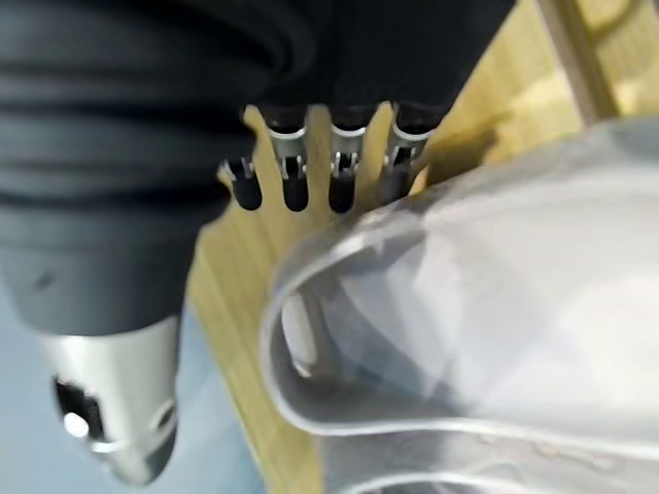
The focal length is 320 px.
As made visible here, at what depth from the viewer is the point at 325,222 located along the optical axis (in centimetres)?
23.0

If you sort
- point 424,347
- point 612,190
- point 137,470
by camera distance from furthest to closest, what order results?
1. point 424,347
2. point 612,190
3. point 137,470

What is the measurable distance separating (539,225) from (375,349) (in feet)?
0.313

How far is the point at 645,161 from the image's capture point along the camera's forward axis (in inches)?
3.89

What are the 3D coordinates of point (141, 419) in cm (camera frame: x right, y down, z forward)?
(-4.0, 3.6, 7.6)

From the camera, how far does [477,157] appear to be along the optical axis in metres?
0.177

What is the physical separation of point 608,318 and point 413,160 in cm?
11.6

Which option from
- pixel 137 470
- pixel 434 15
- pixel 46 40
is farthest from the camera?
pixel 137 470

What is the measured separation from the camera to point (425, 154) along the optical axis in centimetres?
18.6

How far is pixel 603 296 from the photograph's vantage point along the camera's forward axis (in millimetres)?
144

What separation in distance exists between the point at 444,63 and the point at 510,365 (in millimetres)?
150

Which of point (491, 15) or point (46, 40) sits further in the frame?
point (491, 15)

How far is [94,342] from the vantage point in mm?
62

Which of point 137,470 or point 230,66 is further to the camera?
point 137,470

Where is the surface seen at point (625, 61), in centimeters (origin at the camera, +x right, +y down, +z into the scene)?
(13.8, -8.9, 14.1)

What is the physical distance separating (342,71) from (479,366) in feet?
0.514

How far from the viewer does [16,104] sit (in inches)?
1.62

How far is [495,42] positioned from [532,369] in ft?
0.523

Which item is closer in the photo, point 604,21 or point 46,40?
point 46,40

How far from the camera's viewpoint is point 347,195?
0.145 m

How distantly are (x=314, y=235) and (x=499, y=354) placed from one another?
11.1 cm

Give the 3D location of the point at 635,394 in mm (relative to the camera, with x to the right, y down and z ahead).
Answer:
(143, 59, 143)

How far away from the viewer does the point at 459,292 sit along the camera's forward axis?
0.158 m
